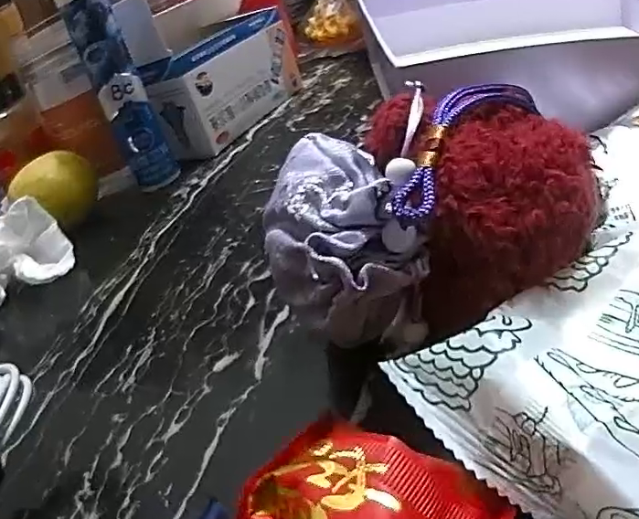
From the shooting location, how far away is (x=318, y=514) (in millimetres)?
97

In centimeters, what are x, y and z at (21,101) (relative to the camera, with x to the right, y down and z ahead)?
(-19.9, -11.3, 33.2)

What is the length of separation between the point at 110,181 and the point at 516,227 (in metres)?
0.30

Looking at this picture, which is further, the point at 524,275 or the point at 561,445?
the point at 524,275

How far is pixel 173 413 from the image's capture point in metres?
0.18

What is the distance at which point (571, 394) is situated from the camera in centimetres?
10.0

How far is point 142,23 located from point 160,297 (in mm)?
177

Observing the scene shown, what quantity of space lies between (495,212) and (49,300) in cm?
23.8

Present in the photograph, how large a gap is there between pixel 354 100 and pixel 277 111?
57 mm

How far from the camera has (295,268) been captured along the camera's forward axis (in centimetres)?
14.2

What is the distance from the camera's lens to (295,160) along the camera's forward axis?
15.9 cm

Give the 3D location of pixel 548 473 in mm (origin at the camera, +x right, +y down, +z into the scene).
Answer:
(41, 38, 90)

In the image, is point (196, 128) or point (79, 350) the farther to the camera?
point (196, 128)

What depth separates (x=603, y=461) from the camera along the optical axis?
85 millimetres

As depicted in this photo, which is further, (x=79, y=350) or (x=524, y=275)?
(x=79, y=350)

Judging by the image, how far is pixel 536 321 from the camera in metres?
0.12

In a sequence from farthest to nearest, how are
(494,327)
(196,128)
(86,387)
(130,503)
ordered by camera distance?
(196,128)
(86,387)
(130,503)
(494,327)

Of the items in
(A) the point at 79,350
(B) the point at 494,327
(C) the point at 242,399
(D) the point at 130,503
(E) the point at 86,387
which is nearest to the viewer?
(B) the point at 494,327

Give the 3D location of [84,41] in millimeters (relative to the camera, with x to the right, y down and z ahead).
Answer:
(-134, -128, 286)

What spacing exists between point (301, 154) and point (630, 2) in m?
0.37

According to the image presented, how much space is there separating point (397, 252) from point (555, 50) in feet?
0.49

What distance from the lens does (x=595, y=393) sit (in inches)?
3.88

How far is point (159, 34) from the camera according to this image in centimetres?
31.3
